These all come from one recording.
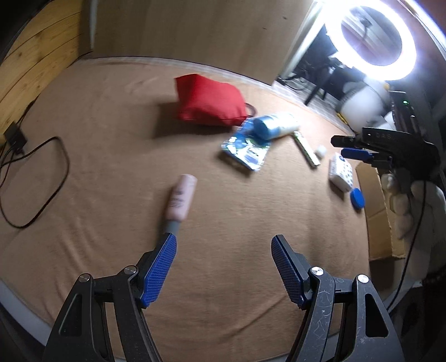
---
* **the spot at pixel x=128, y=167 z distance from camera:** 19.4 cm
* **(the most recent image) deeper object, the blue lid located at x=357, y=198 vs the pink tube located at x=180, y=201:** the blue lid
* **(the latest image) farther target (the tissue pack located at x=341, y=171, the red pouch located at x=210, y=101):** the tissue pack
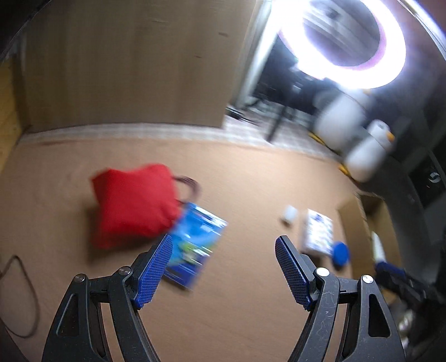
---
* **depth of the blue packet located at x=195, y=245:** 21.4 cm
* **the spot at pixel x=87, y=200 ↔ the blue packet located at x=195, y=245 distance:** 18.1 cm
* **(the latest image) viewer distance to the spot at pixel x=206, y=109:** 32.8 cm
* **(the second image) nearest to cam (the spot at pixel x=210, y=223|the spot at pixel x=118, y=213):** the spot at pixel x=118, y=213
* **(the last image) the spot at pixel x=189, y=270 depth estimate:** 19.3 cm
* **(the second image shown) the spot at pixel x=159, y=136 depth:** 30.8 cm
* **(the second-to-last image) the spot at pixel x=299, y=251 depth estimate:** 21.5 cm
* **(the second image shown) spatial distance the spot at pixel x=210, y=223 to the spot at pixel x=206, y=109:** 23.3 cm
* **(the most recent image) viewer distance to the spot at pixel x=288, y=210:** 27.8 cm
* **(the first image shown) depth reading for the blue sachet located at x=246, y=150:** 24.9 cm
